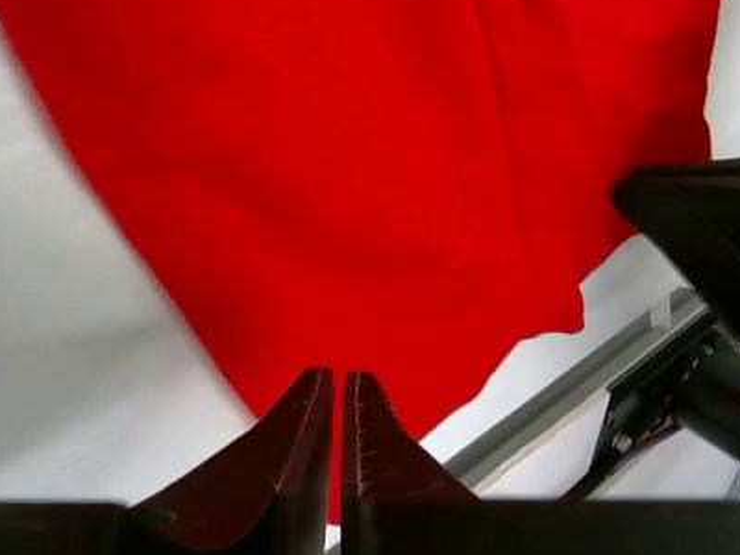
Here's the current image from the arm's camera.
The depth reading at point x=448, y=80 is 20.8 cm.
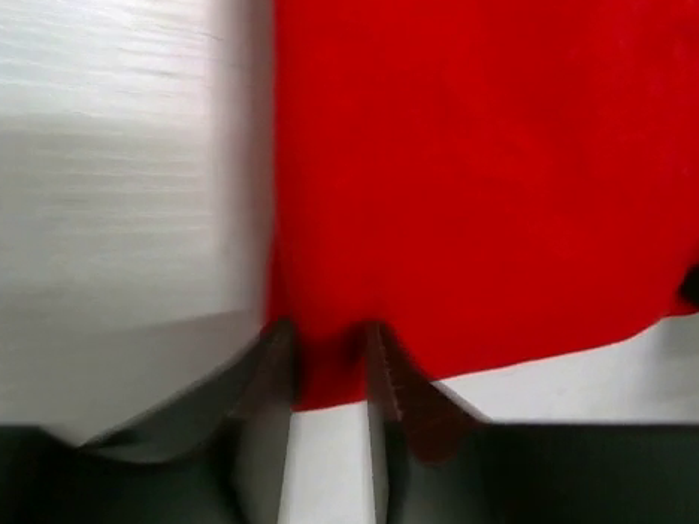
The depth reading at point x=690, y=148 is 22.8 cm.
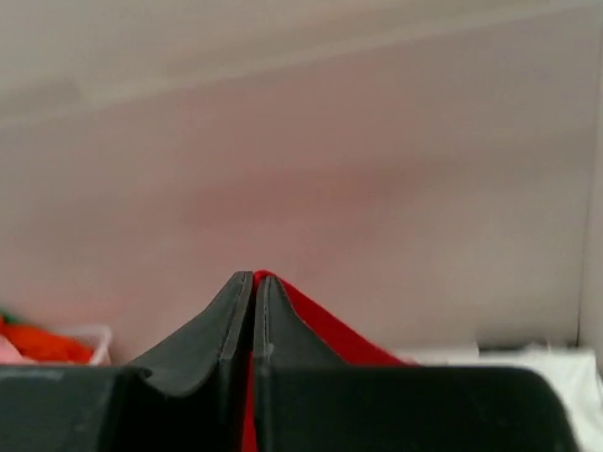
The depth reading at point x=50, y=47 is 67.7 cm.
